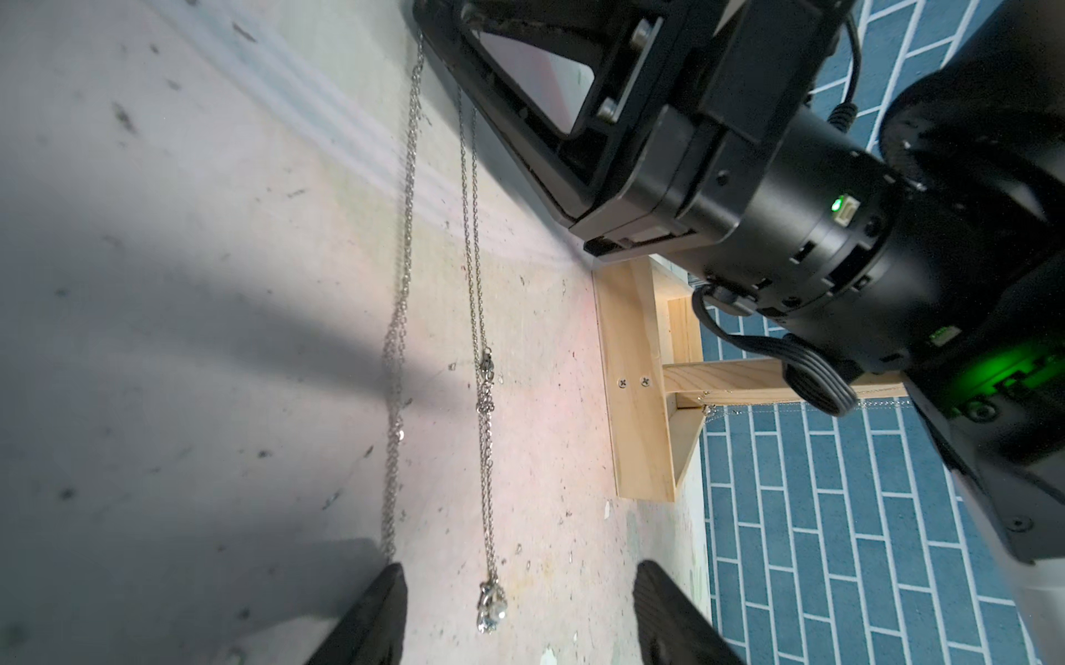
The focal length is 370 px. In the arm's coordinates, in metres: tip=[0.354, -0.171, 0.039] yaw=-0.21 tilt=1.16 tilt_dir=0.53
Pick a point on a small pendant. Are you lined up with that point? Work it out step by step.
Small pendant: pixel (493, 599)
Going straight down, the gripper lands at: (429, 549)
Error right in the image ~ 0.033 m
Error up in the image ~ -0.023 m
Image right, in the arm's axes = (cos(yaw), sin(yaw)) = (cos(-0.21), sin(-0.21)) = (0.978, -0.208)
Image up, in the arm's axes = (-sin(yaw), cos(yaw)) = (0.208, 0.978)
Move = error right * image right + error up * image up = 0.033 * (0.978, -0.208) + (-0.023) * (0.208, 0.978) = (0.027, -0.029) m
New position = tip + move = (0.354, -0.171) + (0.027, -0.029) = (0.381, -0.200) m
Distance to move = sqrt(0.027**2 + (-0.029)**2) = 0.040 m
Lined up (within 0.02 m)? 0.040 >= 0.02, so no
